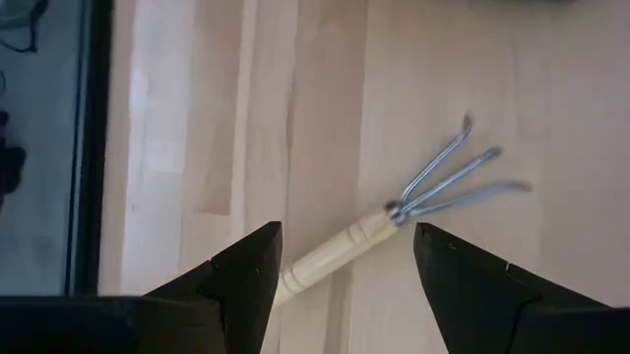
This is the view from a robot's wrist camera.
What is the depth value of the little rake near (x=368, y=232)?
A. 340 mm
B. 1232 mm
C. 647 mm
D. 178 mm
Answer: D. 178 mm
Say how far the spot at pixel (x=169, y=91) is from the little rake near (x=368, y=232).
A. 101 mm
B. 198 mm
Answer: B. 198 mm
Can you tell how much farther the camera is from the spot at pixel (x=149, y=31) than from the spot at pixel (x=362, y=28)?
A. 75 mm
B. 37 mm
Answer: A. 75 mm
I'd like the distance from the camera to the spot at pixel (x=570, y=286).
A. 255 mm
B. 434 mm
C. 150 mm
Answer: C. 150 mm
Can you estimate how far the spot at pixel (x=79, y=263) is from the spot at pixel (x=149, y=31)?
A. 214 mm
B. 578 mm
C. 351 mm
D. 951 mm
Answer: A. 214 mm
